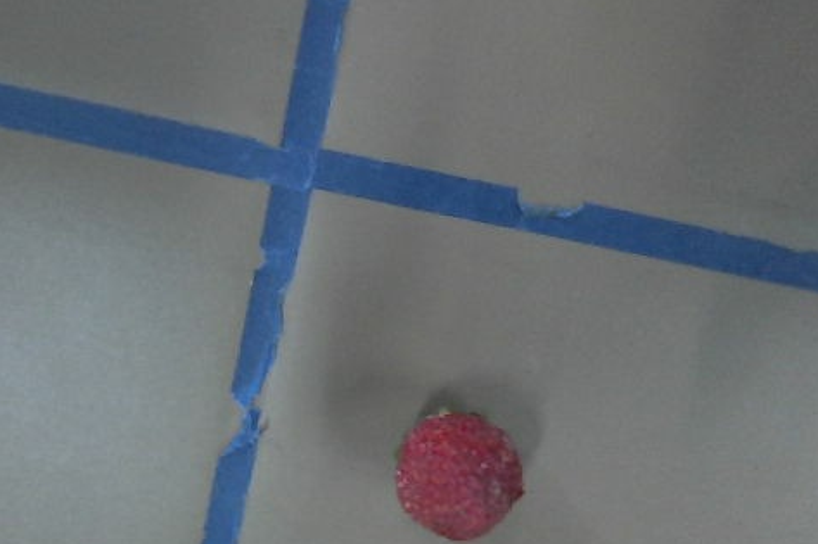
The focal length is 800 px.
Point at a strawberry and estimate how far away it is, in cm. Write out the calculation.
Location: (460, 482)
Endpoints: (419, 523), (495, 426)
Span in the image = √((495 - 419)² + (523 - 426)²) = 123 px
Actual span ≈ 2.9 cm
Distance from the camera = focal length · actual span / span in the image = 800 · 2.9 / 123 = 18.9 cm
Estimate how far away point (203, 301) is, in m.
0.20
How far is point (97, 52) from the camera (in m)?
0.18
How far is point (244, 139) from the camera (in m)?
0.19
